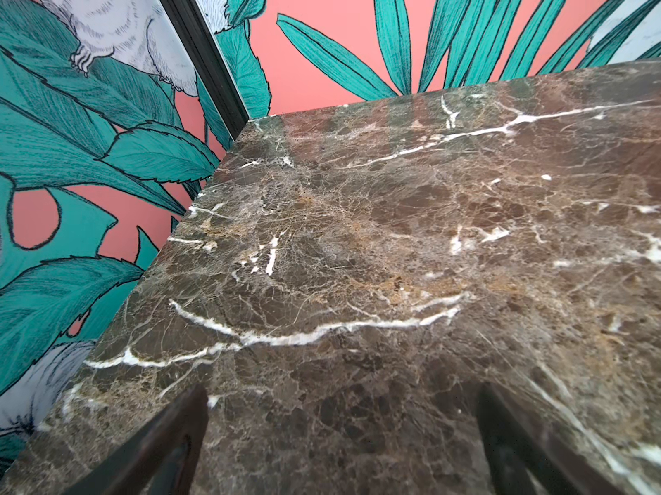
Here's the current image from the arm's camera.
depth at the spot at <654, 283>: 0.153 metres.
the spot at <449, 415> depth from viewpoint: 0.143 metres.
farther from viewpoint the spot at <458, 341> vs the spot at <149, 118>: The spot at <149, 118>.
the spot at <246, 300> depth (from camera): 0.222 metres.
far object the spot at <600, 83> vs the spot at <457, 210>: The spot at <600, 83>.
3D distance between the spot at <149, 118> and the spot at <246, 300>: 0.257 metres.
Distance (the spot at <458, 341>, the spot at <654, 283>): 0.114 metres.
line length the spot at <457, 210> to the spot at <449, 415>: 0.140 metres.
